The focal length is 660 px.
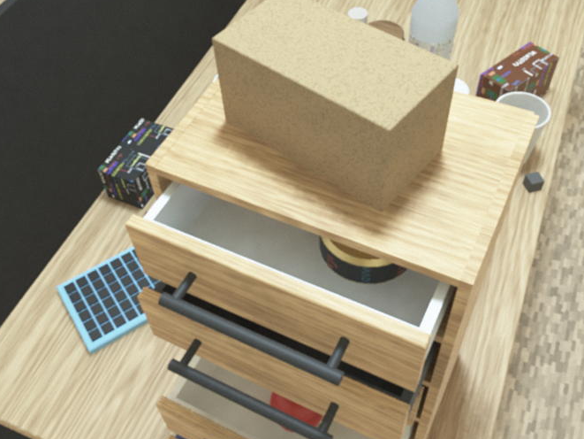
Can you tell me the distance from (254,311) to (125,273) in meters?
0.510

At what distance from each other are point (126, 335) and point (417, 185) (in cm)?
57.4

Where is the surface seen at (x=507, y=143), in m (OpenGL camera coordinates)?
(0.176, 0.062, -0.541)

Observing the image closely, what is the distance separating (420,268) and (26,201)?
3.022ft

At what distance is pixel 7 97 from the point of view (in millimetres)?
1069

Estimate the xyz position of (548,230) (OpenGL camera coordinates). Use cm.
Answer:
(74.3, -3.2, -192.7)

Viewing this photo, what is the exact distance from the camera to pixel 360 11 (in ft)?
3.303

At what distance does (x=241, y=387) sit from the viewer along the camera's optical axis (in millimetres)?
782

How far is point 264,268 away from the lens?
490 mm

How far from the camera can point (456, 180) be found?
51.9 cm

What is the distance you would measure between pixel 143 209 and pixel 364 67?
686mm

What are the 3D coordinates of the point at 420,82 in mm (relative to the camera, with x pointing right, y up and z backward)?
(90, 96, -461)

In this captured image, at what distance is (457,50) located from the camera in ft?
4.259

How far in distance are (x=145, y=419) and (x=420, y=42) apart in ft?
2.375

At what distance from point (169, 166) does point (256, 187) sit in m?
0.078

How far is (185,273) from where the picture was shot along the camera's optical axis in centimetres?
53.8

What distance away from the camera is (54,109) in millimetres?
1188

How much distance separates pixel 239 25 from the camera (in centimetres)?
51.3
